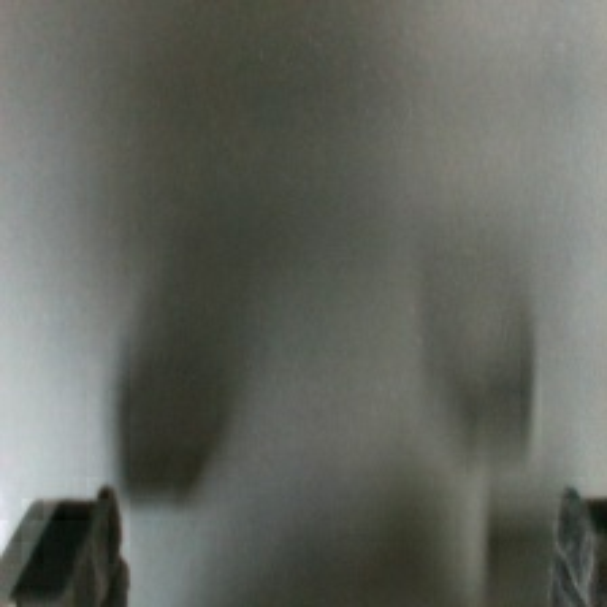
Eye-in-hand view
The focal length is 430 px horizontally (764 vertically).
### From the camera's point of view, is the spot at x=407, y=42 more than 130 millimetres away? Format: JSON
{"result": false}

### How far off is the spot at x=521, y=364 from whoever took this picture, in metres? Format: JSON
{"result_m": 0.092}

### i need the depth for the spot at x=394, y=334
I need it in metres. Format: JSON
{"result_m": 0.090}

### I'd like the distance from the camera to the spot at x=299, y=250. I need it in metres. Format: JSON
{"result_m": 0.085}

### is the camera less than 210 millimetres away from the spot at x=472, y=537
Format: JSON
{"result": true}

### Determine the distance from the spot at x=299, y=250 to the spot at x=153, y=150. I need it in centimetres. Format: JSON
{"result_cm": 3.0}

